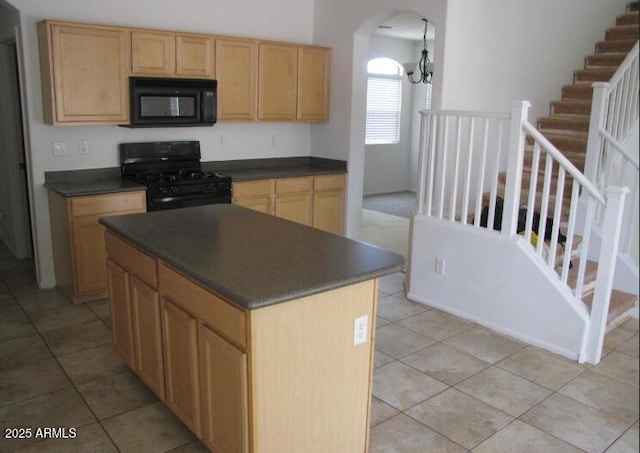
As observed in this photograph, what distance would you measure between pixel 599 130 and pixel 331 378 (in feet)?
11.5

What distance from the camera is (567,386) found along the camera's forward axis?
3154 millimetres

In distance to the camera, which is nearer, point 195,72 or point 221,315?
point 221,315

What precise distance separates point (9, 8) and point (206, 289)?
3.56 metres

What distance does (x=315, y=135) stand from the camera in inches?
239

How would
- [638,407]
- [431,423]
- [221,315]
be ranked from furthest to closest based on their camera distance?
1. [431,423]
2. [221,315]
3. [638,407]

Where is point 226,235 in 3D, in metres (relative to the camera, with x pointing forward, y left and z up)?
(2.70, 0.47, -0.04)

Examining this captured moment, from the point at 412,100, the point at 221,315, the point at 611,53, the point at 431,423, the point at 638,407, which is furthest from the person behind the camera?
the point at 412,100

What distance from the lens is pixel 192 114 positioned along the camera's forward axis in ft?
15.7

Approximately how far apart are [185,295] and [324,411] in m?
0.75

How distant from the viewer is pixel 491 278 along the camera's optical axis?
3.87m

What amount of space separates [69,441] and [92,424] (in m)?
0.15

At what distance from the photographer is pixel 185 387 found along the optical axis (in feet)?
8.02

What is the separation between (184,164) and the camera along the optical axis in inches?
201

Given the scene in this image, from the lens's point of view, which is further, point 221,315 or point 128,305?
point 128,305

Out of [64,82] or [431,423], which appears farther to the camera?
[64,82]

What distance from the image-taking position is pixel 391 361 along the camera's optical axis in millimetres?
3406

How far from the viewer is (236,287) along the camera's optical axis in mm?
1932

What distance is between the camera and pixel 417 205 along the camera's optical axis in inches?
173

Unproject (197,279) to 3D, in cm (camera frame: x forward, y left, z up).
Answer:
(208, 47, -20)

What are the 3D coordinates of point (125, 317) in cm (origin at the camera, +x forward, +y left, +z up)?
(297, 107, -50)

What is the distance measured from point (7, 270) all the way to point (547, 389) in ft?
15.2

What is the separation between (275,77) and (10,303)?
3070 millimetres
